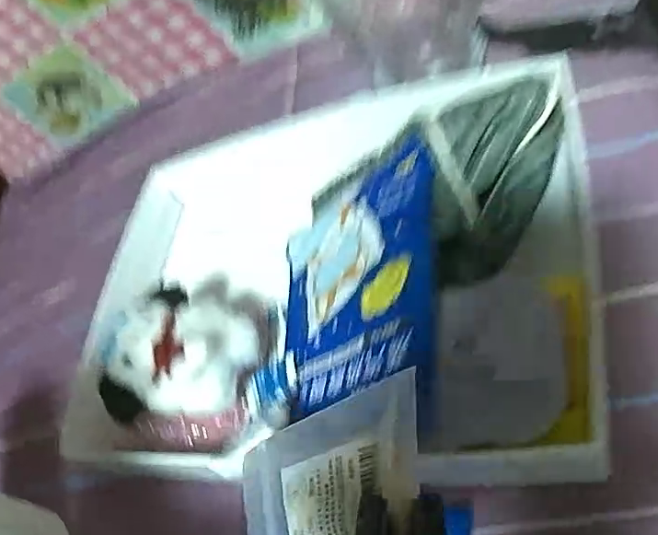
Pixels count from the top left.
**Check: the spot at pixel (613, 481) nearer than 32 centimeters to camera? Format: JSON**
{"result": true}

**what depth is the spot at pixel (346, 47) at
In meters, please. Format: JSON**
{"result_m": 0.423}

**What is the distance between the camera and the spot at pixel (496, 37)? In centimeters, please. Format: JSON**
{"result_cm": 32.4}

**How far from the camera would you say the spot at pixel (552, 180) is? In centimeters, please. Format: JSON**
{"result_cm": 25.3}

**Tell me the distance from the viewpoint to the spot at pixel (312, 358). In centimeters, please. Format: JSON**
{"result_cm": 23.9}

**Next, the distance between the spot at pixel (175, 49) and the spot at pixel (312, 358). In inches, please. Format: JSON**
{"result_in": 14.4}

